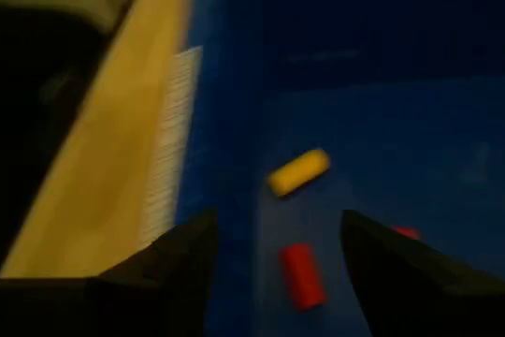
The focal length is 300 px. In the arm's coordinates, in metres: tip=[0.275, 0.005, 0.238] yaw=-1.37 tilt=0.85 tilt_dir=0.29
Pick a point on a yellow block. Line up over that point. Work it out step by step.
Yellow block: pixel (309, 165)
Going straight down, the gripper lands at: (283, 290)
Gap right in the image ≈ 0.035 m
Gap up in the image ≈ 0.129 m
Image right, in the arm's axes = (cos(yaw), sin(yaw)) = (cos(-1.37), sin(-1.37)) = (0.199, -0.980)
Image up, in the arm's axes = (-sin(yaw), cos(yaw)) = (0.980, 0.199)
Move = gap right · image right + gap up · image up = 0.035 · (0.199, -0.980) + 0.129 · (0.980, 0.199) = (0.133, -0.009) m
Target = tip + move = (0.275, 0.005) + (0.133, -0.009) = (0.408, -0.004) m
Distance to move = √(0.133² + (-0.009)²) = 0.133 m
Lined up already (within 0.02 m)? 0.133 ≥ 0.02, so no
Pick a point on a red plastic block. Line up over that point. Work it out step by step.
Red plastic block: pixel (302, 279)
Going straight down, the gripper lands at: (283, 290)
Gap right in the image ≈ 0.019 m
Gap up in the image ≈ 0.007 m
Image right, in the arm's axes = (cos(yaw), sin(yaw)) = (cos(-1.37), sin(-1.37)) = (0.199, -0.980)
Image up, in the arm's axes = (-sin(yaw), cos(yaw)) = (0.980, 0.199)
Move = gap right · image right + gap up · image up = 0.019 · (0.199, -0.980) + 0.007 · (0.980, 0.199) = (0.011, -0.017) m
Target = tip + move = (0.275, 0.005) + (0.011, -0.017) = (0.286, -0.012) m
Distance to move = √(0.011² + (-0.017)²) = 0.02025 m
Lined up already (within 0.02 m)? 0.02025 ≥ 0.02, so no
